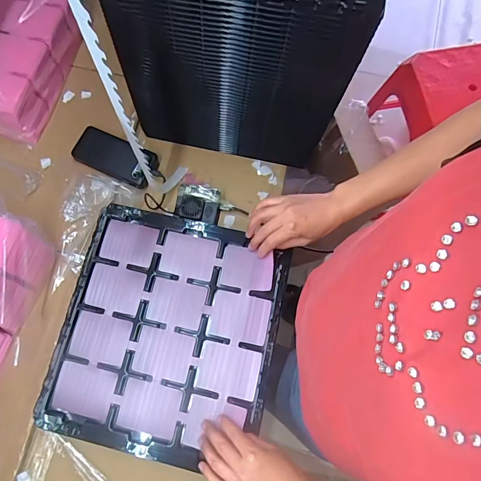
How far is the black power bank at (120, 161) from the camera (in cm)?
71.8
